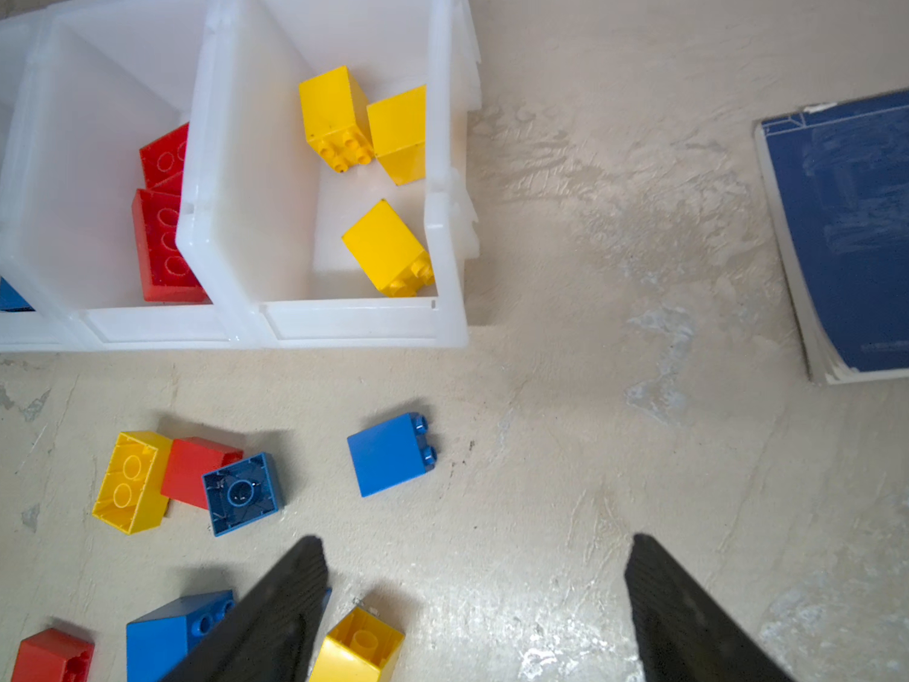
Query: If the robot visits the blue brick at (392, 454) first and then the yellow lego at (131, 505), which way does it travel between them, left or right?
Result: left
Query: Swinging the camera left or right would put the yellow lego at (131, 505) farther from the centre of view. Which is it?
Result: right
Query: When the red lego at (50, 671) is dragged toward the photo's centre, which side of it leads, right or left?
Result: right
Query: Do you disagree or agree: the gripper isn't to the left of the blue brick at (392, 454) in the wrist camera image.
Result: agree
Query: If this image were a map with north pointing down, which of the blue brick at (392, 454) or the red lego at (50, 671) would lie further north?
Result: the red lego
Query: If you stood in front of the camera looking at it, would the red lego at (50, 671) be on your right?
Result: yes
